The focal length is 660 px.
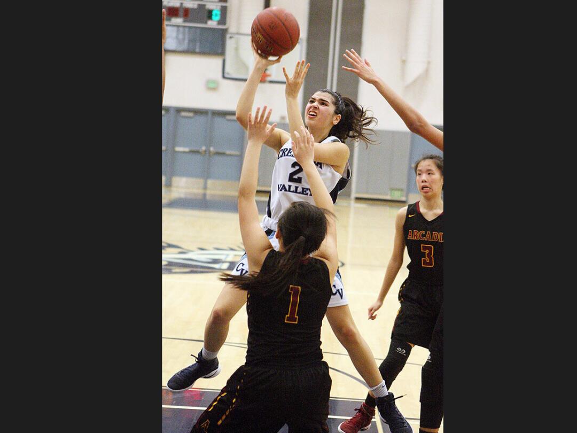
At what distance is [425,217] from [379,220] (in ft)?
34.0

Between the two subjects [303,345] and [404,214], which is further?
[404,214]

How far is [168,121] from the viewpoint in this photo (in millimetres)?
16303

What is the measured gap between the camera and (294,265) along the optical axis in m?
2.44

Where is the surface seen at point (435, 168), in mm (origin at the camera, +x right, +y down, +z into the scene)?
(767, -253, 3425)

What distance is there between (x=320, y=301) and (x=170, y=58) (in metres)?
14.6

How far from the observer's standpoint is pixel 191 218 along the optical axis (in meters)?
12.1

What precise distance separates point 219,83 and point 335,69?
2916 millimetres

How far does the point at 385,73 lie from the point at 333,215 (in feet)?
43.9

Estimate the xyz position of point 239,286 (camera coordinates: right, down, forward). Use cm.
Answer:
(-18, 26, 244)

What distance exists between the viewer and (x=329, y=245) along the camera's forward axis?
264 centimetres

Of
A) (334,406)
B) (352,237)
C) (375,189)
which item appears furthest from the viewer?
(375,189)

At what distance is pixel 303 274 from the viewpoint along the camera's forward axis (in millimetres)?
2468

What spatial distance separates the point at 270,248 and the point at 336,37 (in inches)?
526

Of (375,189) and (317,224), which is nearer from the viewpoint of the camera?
(317,224)

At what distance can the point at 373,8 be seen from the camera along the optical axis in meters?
15.3

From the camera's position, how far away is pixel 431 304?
3471 mm

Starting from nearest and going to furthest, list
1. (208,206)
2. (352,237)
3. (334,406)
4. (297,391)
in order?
(297,391), (334,406), (352,237), (208,206)

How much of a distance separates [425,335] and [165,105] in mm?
13809

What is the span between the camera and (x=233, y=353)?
16.3 feet

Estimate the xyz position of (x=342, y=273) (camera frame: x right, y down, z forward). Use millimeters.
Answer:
(680, 720, 8237)

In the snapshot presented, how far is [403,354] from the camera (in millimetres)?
3528
